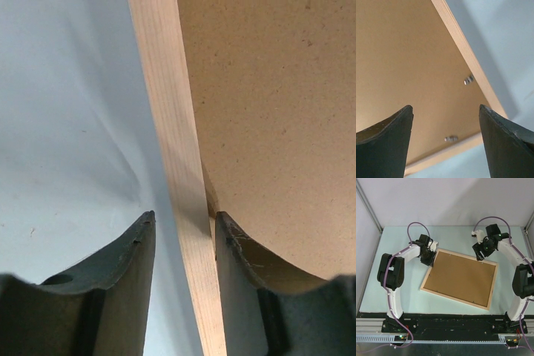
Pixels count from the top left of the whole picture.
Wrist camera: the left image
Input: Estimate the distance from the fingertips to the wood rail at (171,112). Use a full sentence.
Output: The separation between the fingertips and the wood rail at (171,112) measures 50 mm.
